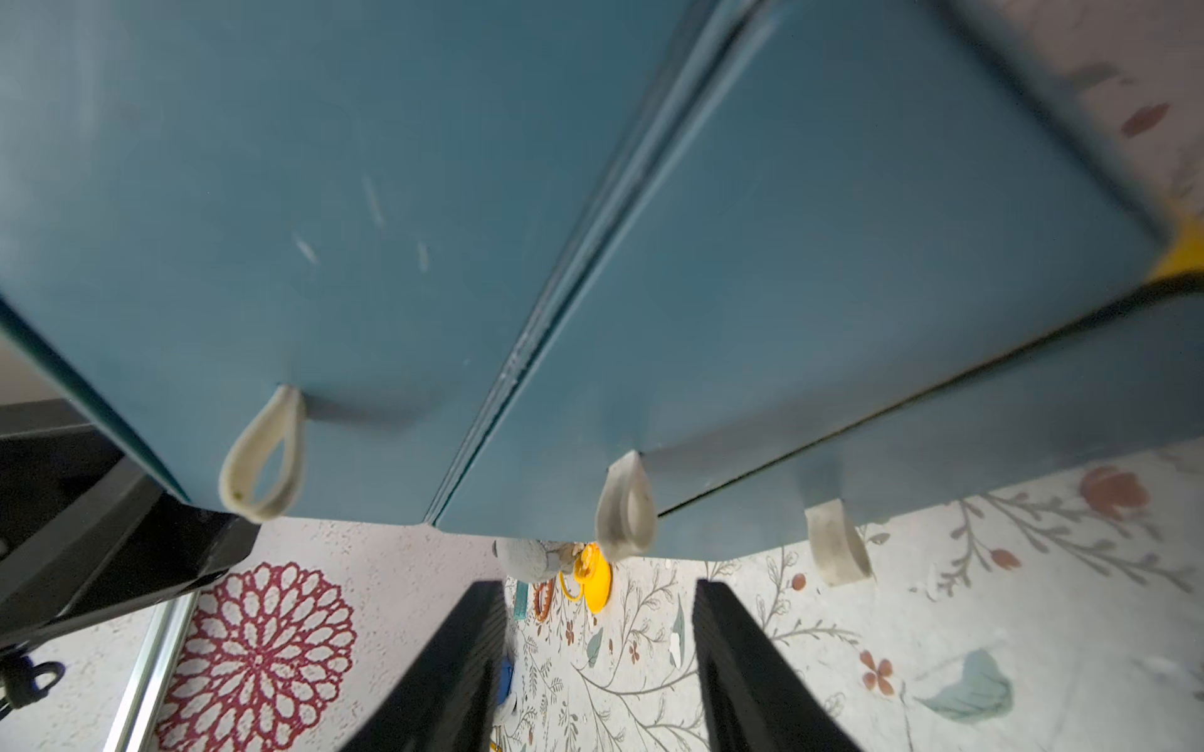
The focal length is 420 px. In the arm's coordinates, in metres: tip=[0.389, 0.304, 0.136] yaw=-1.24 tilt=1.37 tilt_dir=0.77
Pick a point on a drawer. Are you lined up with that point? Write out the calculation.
Drawer: pixel (875, 223)
Going straight down, the gripper lands at: (932, 638)
Error right in the picture ≈ 0.082 m (as if seen from straight overhead; perspective puts the point's pixel left of the landing spot)
Error up in the picture ≈ 0.027 m
Picture right, in the arm's axes = (cos(yaw), sin(yaw)) = (cos(-1.24), sin(-1.24)) = (0.325, -0.946)
Picture up, in the arm's axes = (-sin(yaw), cos(yaw)) = (0.946, 0.325)
Move = error right × picture right + error up × picture up = 0.082 × (0.325, -0.946) + 0.027 × (0.946, 0.325) = (0.052, -0.069) m
Target = tip + move = (0.389, 0.304) + (0.052, -0.069) = (0.441, 0.235) m
Distance to move = √(0.052² + (-0.069)²) = 0.086 m
Lined up (within 0.02 m)? 0.086 ≥ 0.02, so no
